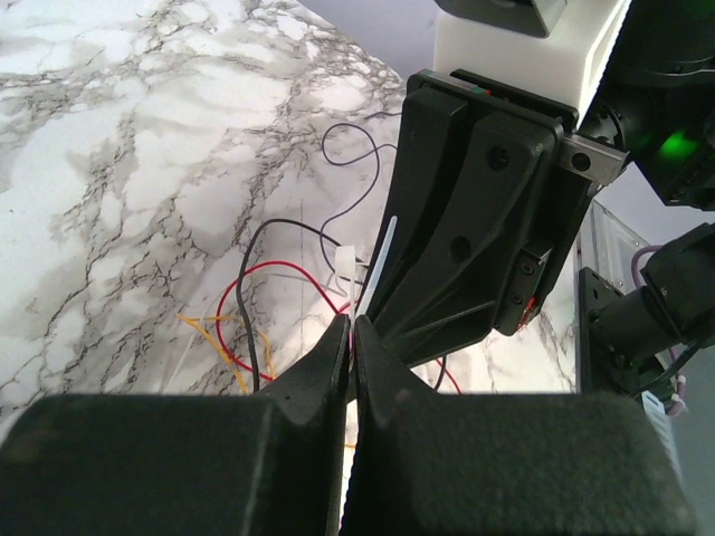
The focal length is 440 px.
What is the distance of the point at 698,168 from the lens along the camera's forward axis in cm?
20.6

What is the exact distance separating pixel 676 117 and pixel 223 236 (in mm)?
263

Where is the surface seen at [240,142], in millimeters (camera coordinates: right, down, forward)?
(-97, -106, 363)

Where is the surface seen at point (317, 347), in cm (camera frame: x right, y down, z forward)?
(-1.0, 2.0, 11.2)

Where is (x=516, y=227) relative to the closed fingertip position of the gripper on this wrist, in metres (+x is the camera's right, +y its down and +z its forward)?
(0.063, -0.033, 0.005)

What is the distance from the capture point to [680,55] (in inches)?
6.30

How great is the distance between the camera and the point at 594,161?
0.134 m

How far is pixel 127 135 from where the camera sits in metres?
0.310

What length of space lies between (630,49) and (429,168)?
0.310 feet

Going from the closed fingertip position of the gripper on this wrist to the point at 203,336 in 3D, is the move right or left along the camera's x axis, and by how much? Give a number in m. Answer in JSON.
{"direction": "left", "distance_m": 0.082}

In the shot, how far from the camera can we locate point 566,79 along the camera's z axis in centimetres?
13.3

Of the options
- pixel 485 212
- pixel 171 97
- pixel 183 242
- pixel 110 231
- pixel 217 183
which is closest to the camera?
pixel 485 212

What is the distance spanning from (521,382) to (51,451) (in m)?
0.376

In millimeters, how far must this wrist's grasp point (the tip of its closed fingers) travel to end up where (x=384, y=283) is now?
29

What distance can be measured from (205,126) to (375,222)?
163mm

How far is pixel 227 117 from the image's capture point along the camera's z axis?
0.374 meters

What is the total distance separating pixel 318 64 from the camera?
1.658 ft

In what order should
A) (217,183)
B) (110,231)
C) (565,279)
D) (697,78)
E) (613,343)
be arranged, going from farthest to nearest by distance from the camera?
(565,279) > (613,343) > (217,183) > (110,231) > (697,78)

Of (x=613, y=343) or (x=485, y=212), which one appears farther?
(x=613, y=343)

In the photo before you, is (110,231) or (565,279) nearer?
(110,231)

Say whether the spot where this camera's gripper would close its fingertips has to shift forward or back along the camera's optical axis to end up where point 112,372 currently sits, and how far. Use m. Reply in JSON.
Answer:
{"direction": "forward", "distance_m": 0.069}

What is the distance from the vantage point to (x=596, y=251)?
58.1cm

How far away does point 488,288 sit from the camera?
18.1 cm

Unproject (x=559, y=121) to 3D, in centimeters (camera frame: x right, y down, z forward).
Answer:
(6.2, -4.5, 13.2)

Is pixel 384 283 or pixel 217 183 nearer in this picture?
pixel 384 283

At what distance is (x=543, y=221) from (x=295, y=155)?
26.7 centimetres

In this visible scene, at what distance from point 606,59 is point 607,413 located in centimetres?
13.7
